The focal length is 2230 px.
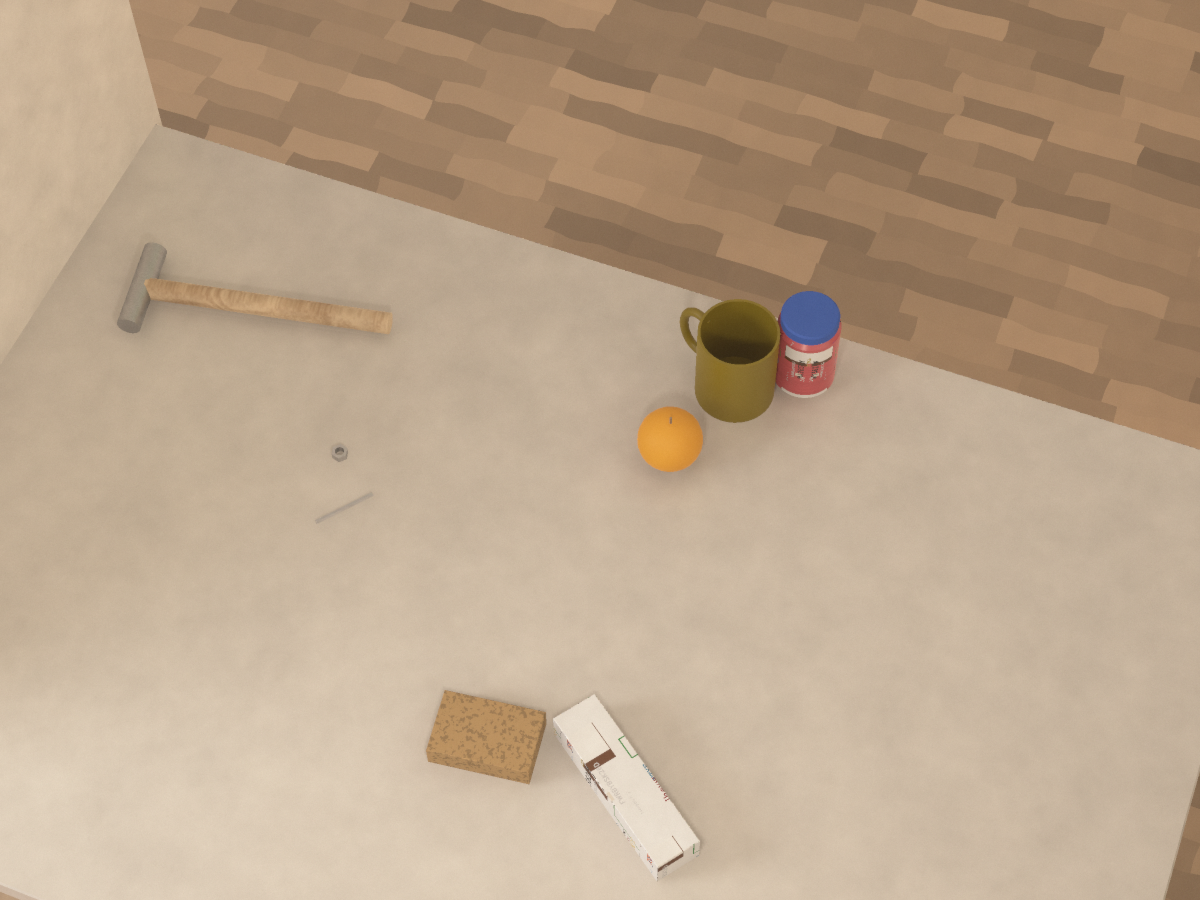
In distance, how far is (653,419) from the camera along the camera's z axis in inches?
94.46

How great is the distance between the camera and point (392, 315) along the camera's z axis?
8.315 ft

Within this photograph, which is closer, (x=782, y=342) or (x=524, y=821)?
(x=524, y=821)

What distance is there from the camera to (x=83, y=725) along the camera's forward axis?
228.1cm

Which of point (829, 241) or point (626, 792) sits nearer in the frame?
point (626, 792)

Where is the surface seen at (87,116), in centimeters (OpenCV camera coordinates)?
(-58.0, -37.8, 252.9)

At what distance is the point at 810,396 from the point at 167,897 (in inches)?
34.39

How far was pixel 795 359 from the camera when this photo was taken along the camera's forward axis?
7.940 feet

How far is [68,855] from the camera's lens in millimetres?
2207

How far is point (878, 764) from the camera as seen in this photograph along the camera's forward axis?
2.252 m

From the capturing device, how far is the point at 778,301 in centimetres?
367.3

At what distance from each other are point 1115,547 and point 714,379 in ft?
1.520

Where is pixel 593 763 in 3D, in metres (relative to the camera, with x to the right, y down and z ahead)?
(-0.006, 0.311, 2.213)

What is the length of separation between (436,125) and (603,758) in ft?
6.221

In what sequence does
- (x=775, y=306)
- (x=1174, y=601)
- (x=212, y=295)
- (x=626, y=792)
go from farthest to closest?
1. (x=775, y=306)
2. (x=212, y=295)
3. (x=1174, y=601)
4. (x=626, y=792)

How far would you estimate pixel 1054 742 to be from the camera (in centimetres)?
226.3

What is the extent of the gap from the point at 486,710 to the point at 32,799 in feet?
1.518
